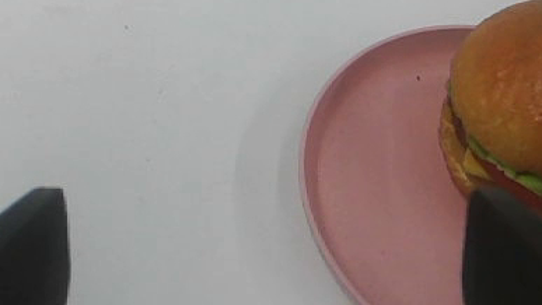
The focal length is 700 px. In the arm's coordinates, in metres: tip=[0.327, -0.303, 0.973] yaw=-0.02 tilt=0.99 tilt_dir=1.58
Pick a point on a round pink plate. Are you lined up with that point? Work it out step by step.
Round pink plate: pixel (383, 195)
Going straight down, the gripper lands: below the picture
Offset right in the picture: about 0.056 m
Offset up in the picture: about 0.112 m
Picture right, in the arm's axes = (cos(yaw), sin(yaw)) = (cos(-0.02), sin(-0.02)) = (1.000, -0.020)
Picture up, in the arm's axes = (-sin(yaw), cos(yaw)) = (0.020, 1.000)
Move = offset right * picture right + offset up * picture up = 0.056 * (1.000, -0.020) + 0.112 * (0.020, 1.000) = (0.058, 0.111) m
Goal = tip + move = (0.327, -0.303) + (0.058, 0.111) = (0.385, -0.192) m
Distance to move = sqrt(0.058^2 + 0.111^2) = 0.125 m
Lined up (within 0.02 m)? 0.125 >= 0.02, so no
